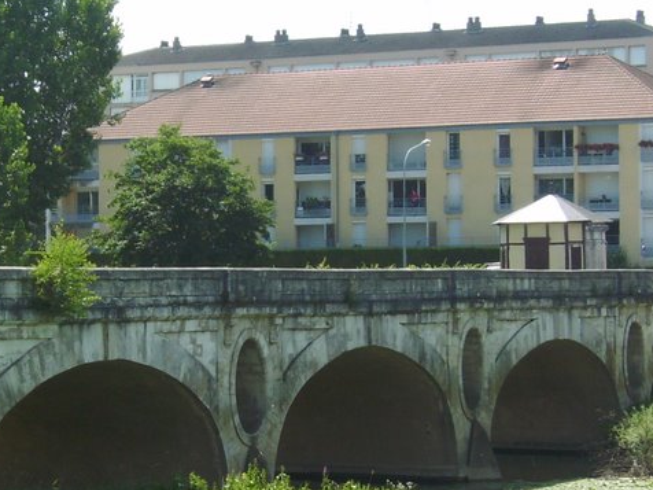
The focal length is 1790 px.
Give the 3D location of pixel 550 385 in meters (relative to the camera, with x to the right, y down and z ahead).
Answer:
(6.44, 4.03, 52.27)

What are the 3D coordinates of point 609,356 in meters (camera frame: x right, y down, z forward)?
(7.89, 3.10, 50.79)

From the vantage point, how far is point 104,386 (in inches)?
1309

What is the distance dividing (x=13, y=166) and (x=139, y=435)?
2510 centimetres

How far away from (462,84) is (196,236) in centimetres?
1949

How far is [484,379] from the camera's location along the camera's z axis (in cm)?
4428

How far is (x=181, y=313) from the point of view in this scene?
32407 mm

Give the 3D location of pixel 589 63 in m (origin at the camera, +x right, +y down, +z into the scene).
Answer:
(11.25, -7.78, 77.85)

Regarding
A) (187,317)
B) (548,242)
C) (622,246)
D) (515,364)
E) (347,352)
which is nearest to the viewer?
(187,317)

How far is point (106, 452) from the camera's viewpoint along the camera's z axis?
34.9 metres

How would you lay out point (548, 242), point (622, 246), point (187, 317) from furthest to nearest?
point (622, 246), point (548, 242), point (187, 317)

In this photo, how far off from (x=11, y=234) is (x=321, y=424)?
59.4 ft

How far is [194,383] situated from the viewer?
108 ft

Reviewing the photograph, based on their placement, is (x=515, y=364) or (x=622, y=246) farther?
(x=622, y=246)

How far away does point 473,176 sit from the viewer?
75.9 metres

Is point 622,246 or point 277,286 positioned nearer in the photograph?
point 277,286

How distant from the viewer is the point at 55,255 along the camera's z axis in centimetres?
2846

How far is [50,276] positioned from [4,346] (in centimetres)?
139

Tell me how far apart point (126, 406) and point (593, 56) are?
159 ft

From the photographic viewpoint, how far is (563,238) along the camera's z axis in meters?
61.9

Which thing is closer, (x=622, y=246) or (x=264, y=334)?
(x=264, y=334)

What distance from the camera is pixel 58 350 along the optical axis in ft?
94.4

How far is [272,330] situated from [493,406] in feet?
36.2
